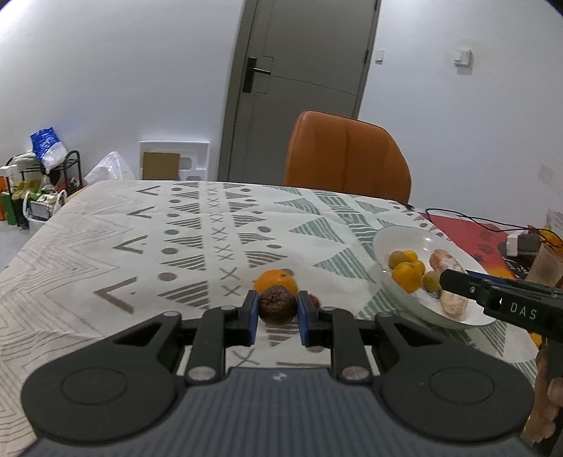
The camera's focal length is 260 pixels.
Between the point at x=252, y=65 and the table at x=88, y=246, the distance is 1.51 m.
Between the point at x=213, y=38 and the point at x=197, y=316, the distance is 1.62 m.
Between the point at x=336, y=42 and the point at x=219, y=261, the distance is 1.72 m.
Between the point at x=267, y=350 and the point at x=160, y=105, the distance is 1.62 m.
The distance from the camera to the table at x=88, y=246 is 0.26 m.
